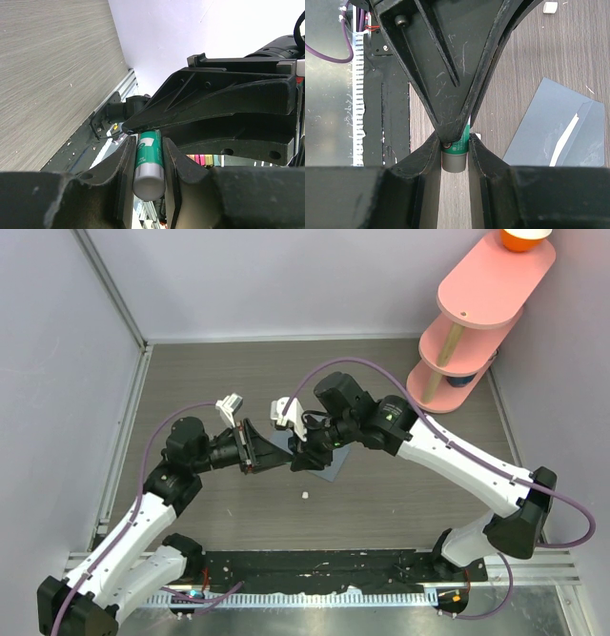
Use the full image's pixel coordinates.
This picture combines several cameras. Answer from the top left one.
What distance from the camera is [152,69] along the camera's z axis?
2.657 feet

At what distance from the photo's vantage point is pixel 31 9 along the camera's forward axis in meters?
0.35

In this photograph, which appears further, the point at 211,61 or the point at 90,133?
the point at 90,133

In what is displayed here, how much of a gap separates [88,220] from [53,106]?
0.40 meters

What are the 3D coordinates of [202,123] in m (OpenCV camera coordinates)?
(0.044, 0.007, 0.168)

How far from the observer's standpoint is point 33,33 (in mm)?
355

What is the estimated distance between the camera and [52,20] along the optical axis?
403 millimetres

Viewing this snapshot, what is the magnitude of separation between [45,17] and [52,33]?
0.104ft

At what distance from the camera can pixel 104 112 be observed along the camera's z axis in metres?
0.56

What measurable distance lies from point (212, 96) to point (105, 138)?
0.48 meters

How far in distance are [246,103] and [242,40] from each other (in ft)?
2.18

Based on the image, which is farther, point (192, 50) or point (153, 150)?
point (192, 50)

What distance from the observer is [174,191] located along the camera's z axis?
7.4 cm

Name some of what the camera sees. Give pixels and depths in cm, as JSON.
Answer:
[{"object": "glue stick", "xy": [149, 160], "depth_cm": 11.4}]

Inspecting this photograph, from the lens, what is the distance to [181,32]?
69.8cm

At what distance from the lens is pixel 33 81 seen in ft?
1.14

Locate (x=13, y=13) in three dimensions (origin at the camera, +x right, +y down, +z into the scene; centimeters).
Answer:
(-24.1, -17.7, 32.1)

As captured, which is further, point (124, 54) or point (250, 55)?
point (124, 54)
